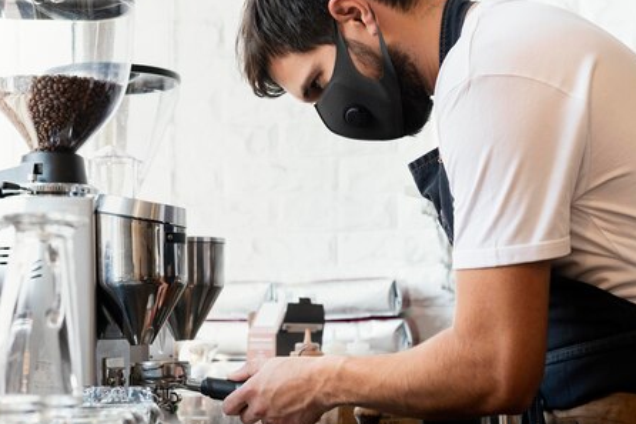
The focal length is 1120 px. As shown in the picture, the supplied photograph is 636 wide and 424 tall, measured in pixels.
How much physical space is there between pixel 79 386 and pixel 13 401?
0.43 feet

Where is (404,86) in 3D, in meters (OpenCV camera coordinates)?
(0.13, -0.19, 1.71)

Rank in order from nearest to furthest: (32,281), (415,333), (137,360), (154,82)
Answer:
(32,281) < (137,360) < (154,82) < (415,333)

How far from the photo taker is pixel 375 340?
3006mm

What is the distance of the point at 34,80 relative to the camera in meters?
1.79

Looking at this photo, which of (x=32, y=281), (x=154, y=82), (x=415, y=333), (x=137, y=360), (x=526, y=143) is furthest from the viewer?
(x=415, y=333)

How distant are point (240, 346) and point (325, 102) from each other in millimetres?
1470

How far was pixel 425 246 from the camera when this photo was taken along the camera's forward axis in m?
3.17

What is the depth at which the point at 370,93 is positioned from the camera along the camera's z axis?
1.73m

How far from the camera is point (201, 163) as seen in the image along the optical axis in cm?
337

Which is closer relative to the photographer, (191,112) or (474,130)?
(474,130)

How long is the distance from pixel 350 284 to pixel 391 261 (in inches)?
6.0

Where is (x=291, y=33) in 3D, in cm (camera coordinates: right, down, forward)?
(-4, -28, 174)

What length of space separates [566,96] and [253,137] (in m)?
2.00

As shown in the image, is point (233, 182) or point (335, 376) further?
point (233, 182)

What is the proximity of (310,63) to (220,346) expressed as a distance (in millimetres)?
1526

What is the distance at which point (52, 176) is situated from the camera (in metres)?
1.72

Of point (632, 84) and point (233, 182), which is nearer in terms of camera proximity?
point (632, 84)

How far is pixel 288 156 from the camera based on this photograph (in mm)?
3302

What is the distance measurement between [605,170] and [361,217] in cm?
181

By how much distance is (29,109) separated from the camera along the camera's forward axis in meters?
1.78

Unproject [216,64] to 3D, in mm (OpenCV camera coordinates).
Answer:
(-307, -442, 3382)

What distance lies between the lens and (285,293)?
3172mm
